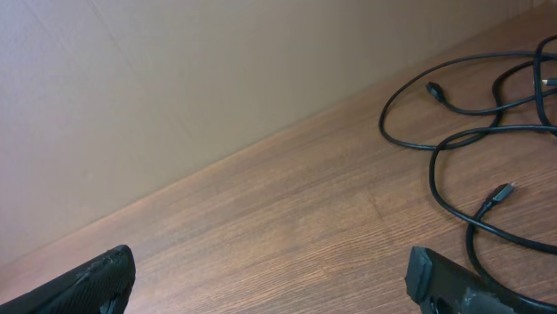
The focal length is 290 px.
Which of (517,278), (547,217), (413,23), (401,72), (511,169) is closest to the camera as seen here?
(517,278)

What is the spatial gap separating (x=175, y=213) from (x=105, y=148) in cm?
23.2

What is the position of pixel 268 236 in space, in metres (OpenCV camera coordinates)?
(-0.013, 0.101, 0.371)

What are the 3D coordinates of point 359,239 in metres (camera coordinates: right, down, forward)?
(0.084, 0.086, 0.302)

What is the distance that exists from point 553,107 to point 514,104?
3.4 cm

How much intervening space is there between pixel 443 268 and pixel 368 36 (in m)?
0.555

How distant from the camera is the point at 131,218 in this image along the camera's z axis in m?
0.611

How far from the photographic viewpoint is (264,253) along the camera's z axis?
13.73 inches

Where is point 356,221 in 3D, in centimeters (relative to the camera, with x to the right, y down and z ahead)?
(8.7, 7.2, 32.3)

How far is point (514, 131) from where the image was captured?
325 mm

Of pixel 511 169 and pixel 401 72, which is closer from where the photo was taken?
pixel 511 169

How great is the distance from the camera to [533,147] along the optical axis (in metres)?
0.296

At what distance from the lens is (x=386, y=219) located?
30.8cm

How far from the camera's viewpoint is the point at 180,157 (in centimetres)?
63.8

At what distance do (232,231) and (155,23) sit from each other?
0.391 m

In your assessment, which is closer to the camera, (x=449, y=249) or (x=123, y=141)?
(x=449, y=249)

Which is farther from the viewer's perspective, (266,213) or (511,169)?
(266,213)

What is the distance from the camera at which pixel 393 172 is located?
1.187ft

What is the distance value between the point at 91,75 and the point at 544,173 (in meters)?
0.687

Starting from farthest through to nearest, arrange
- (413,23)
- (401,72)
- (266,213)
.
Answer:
(401,72)
(413,23)
(266,213)

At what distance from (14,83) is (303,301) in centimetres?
65.1

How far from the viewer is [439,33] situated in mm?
559

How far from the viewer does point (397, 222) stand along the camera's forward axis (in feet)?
0.974
